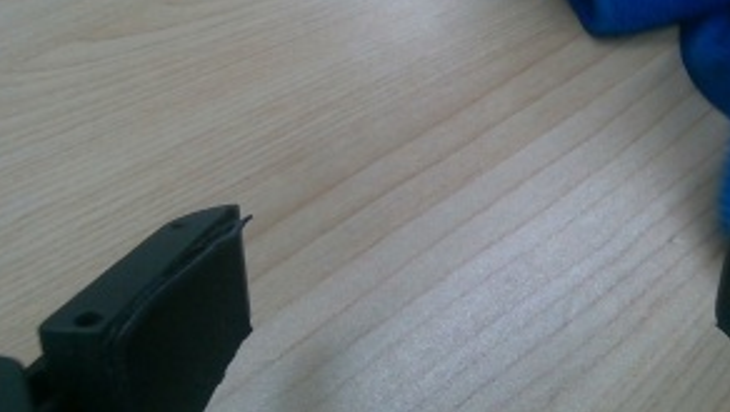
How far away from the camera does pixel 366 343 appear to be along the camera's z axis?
12.6 centimetres

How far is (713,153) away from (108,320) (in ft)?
0.49

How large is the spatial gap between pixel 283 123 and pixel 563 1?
103 mm

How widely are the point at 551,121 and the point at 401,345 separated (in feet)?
0.26

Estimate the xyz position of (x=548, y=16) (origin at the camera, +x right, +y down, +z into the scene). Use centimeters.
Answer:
(6.2, -6.4, 17.5)

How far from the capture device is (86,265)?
5.71 inches

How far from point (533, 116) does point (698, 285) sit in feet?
0.21

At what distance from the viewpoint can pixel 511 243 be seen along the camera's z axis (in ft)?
0.44

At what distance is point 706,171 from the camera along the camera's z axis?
0.14m

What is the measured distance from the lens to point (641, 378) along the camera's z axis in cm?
11.4

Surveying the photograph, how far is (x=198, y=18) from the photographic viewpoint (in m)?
0.19

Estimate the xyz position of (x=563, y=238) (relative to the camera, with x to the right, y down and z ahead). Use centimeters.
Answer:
(5.1, 0.8, 13.3)

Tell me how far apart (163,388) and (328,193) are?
0.270 feet

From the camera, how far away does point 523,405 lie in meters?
0.12

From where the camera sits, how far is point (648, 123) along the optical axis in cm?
14.9

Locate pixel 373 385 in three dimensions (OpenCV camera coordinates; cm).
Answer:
(0.2, 4.0, 12.1)

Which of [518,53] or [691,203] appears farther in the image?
[518,53]

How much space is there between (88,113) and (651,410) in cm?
17.3

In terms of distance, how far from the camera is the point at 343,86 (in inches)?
6.60

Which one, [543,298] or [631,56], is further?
[631,56]

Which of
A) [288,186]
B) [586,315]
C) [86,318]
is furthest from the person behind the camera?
[288,186]

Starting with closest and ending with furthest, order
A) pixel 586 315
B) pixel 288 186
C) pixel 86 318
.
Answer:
1. pixel 86 318
2. pixel 586 315
3. pixel 288 186
